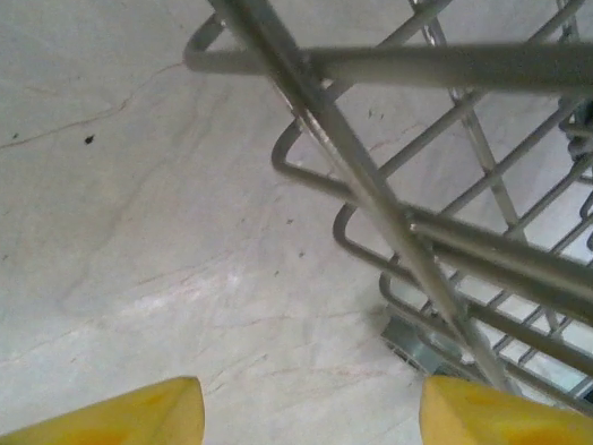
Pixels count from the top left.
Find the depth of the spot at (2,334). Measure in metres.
0.115
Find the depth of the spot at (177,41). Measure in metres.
0.119
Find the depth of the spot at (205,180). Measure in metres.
0.135
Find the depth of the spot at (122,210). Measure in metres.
0.124
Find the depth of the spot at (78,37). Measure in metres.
0.107
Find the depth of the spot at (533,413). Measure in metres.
0.071
